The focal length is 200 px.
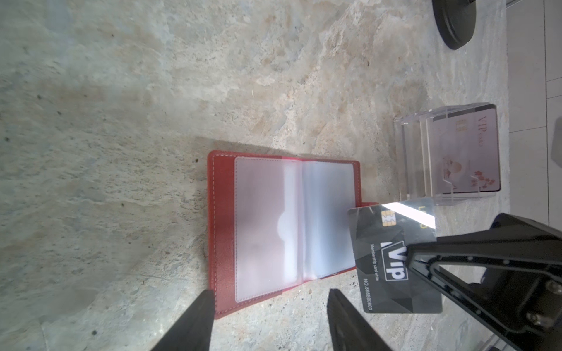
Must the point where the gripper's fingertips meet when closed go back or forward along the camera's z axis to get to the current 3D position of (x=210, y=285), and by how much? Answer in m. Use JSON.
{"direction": "forward", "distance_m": 0.039}

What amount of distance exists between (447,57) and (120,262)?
0.485m

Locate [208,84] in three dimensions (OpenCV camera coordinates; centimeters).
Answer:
(-4.4, -6.5, 13.7)

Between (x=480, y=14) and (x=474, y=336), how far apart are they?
0.576 metres

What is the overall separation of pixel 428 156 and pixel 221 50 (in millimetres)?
264

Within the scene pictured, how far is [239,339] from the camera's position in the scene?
5.71 inches

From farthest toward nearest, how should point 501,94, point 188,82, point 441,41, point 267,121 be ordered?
point 501,94
point 441,41
point 267,121
point 188,82

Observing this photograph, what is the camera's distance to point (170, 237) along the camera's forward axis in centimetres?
12.4

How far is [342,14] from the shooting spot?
202 mm

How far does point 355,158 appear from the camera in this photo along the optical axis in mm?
209

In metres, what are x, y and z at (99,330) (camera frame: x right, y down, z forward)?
(-0.095, 0.074, 0.107)

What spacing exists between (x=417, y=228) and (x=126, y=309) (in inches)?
7.97

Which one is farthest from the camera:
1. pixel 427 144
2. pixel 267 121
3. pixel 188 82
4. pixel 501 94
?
pixel 501 94

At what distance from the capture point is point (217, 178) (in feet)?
0.437

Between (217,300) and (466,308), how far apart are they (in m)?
0.180

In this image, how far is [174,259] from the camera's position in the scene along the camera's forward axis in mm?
125

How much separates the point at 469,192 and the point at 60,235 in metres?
0.366

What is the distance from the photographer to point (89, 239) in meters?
0.106

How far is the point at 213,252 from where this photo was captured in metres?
0.132

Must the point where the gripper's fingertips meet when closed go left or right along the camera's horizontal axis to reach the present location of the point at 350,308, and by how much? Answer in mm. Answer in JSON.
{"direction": "right", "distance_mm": 32}

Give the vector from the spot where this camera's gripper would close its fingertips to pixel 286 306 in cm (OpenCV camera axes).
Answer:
(1.3, 4.5, 7.1)

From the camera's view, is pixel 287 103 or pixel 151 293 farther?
pixel 287 103

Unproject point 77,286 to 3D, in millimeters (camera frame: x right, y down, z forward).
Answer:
(-103, 50, 103)

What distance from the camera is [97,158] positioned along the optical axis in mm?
108

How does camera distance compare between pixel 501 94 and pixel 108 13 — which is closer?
pixel 108 13

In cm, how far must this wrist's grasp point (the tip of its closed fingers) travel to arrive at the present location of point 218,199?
6.7

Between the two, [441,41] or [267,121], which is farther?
[441,41]
